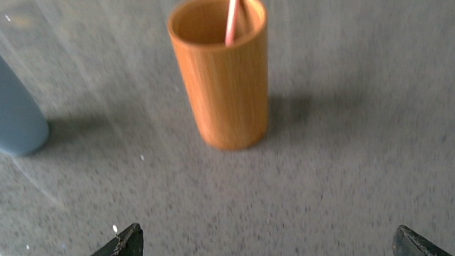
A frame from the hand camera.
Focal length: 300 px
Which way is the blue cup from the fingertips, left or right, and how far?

Left: 23.8 cm

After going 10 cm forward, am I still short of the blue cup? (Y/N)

Y

